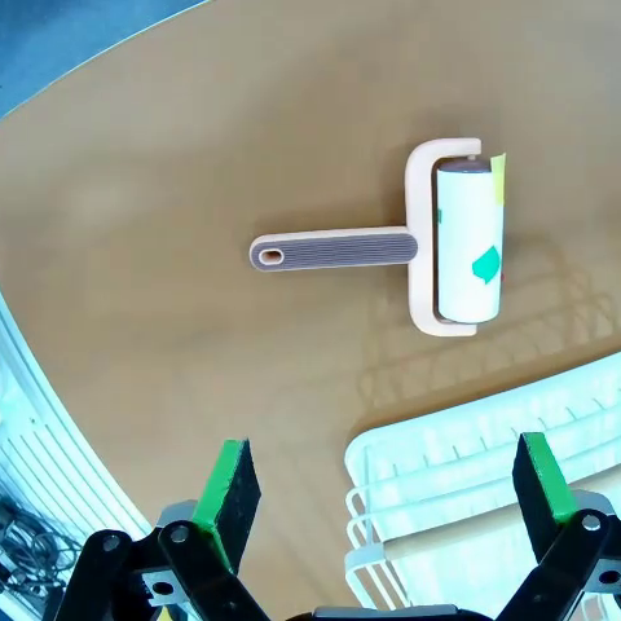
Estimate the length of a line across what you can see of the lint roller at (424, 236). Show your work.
True size ≈ 14.2 cm
Edge pixels: (286, 234), (502, 238)
Apparent size = √((502 - 286)² + (238 - 234)²) = 216 px
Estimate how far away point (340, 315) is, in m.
0.346
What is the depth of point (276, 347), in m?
0.353
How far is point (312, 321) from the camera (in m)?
0.346
